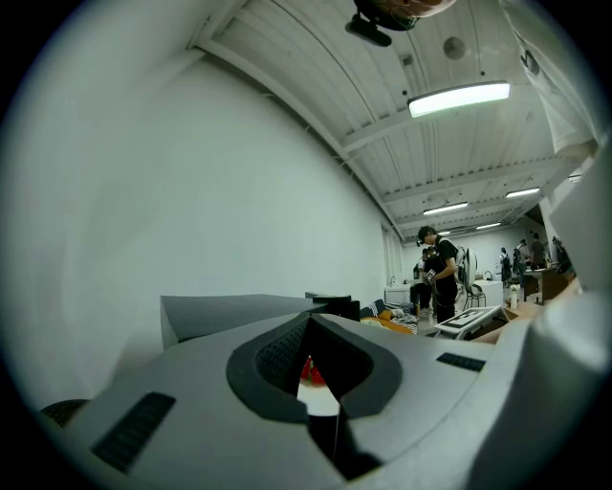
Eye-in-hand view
Question: Is the spot at pixel (334, 198) nearer than 3 metres to the camera or not?
Answer: Yes

Question: depth from camera for the spot at pixel (396, 270)
Answer in a sentence.
Answer: Its depth is about 4.08 metres.

Question: Is it the spot at pixel (245, 246) or the spot at pixel (370, 256) that's farther from the camera? Tell me briefly.
Answer: The spot at pixel (370, 256).

Question: Nearer to camera: the spot at pixel (247, 291), or the spot at pixel (332, 270)? Tell me briefly.
Answer: The spot at pixel (247, 291).

Question: Camera-to-spot at pixel (337, 140) range? Answer in a sentence.
Answer: That's 1.51 metres.

